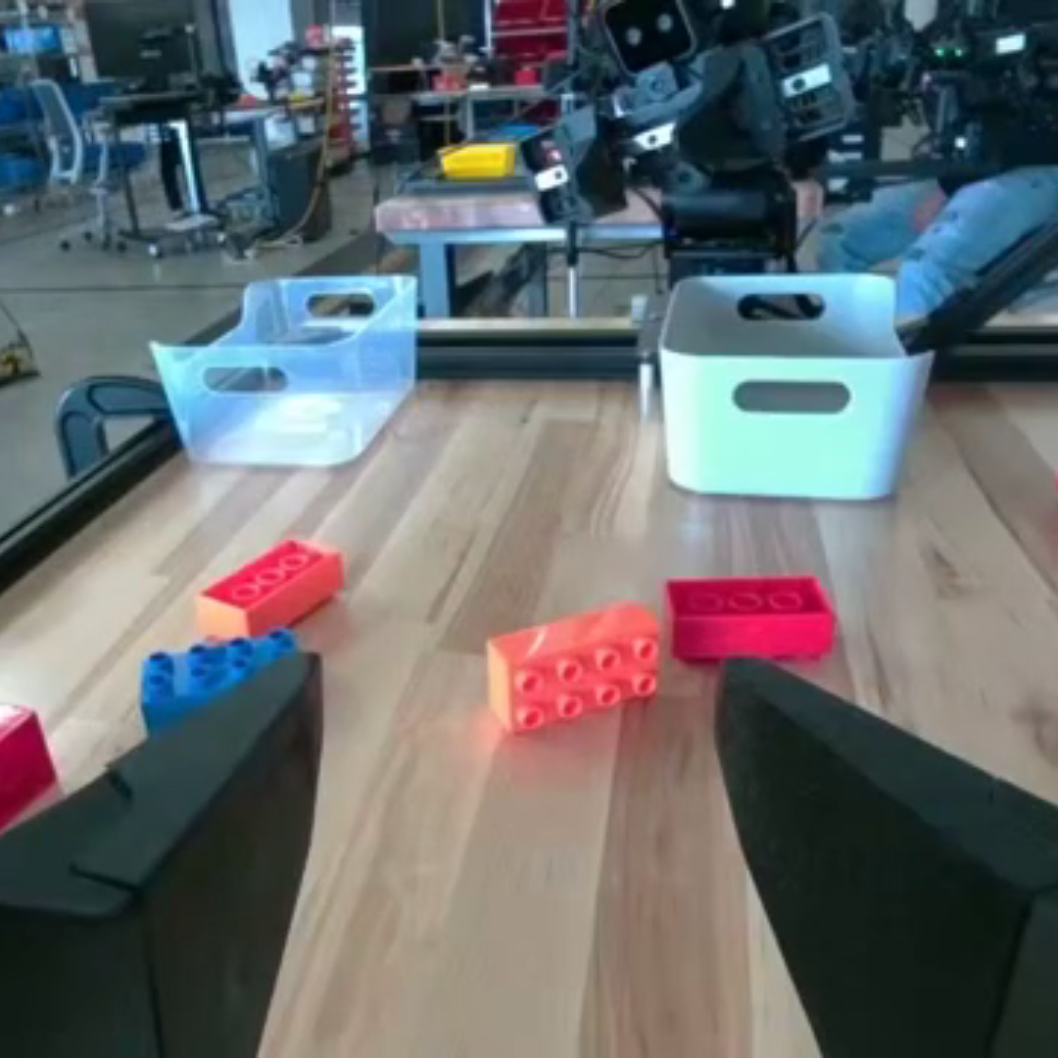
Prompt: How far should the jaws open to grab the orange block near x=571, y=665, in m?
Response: Somewhere near 0.035 metres.

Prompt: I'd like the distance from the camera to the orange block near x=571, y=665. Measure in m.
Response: Roughly 0.357 metres from the viewpoint.

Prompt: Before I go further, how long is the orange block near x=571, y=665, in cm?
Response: It measures roughly 6.5 centimetres.

